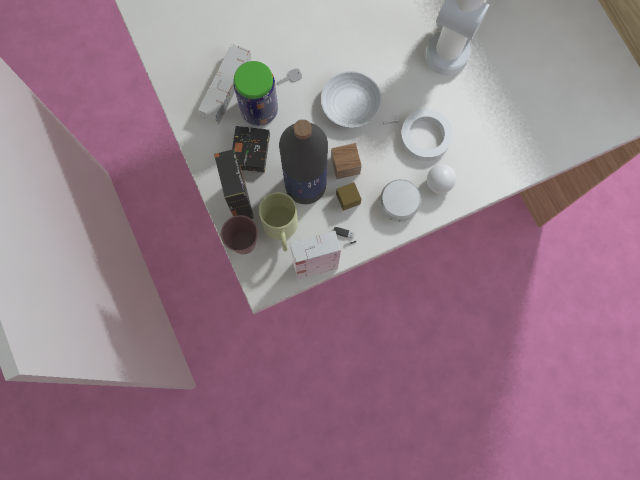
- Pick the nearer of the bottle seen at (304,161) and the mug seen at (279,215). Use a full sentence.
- Of the bottle seen at (304,161) and the mug seen at (279,215), the one in front from the camera's view is the bottle.
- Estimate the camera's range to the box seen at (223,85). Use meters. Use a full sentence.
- The estimated depth of the box seen at (223,85) from the camera is 1.43 meters.
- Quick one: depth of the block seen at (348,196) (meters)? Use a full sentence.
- Looking through the camera, the block seen at (348,196) is about 1.38 meters away.
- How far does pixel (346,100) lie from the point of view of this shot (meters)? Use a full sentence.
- Pixel (346,100) lies at roughly 1.46 meters from the camera.
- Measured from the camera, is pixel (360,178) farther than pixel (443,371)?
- no
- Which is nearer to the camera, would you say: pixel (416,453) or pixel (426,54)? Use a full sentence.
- Comparing pixel (416,453) and pixel (426,54), the smaller distance from the camera belongs to pixel (426,54).
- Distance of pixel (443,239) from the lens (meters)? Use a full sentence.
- The scene depth at pixel (443,239) is 2.35 meters.
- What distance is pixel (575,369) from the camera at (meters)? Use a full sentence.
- From the lens, pixel (575,369) is about 2.25 meters away.
